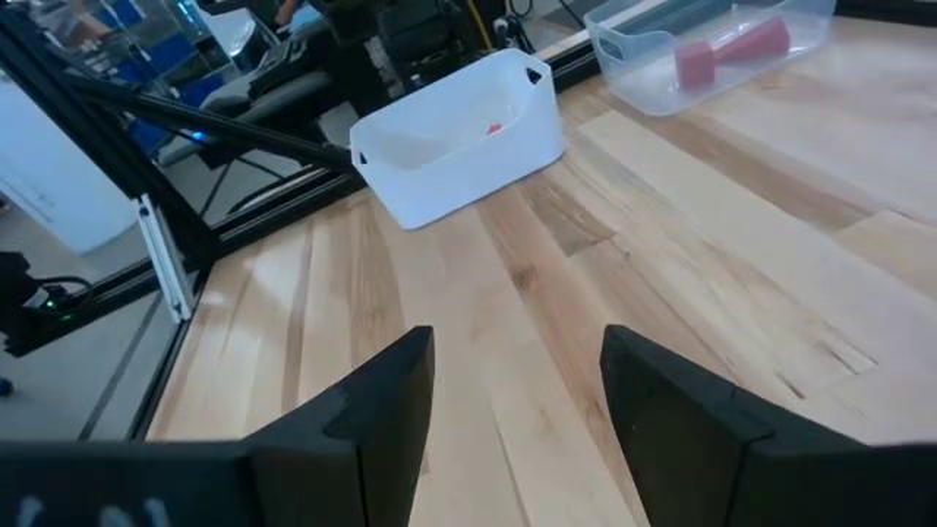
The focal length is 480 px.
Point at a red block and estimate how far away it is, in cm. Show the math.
Position in the image: (694, 56)
Edge pixels: (693, 44), (698, 86)
Span in the image = √((698 − 693)² + (86 − 44)²) = 42 px
True span ≈ 3.7 cm
Depth = focal length × true span ÷ span in the image = 480 × 3.7 ÷ 42 = 42.3 cm
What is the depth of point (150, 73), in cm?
479.2
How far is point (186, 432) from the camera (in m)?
0.37
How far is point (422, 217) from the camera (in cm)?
45.5
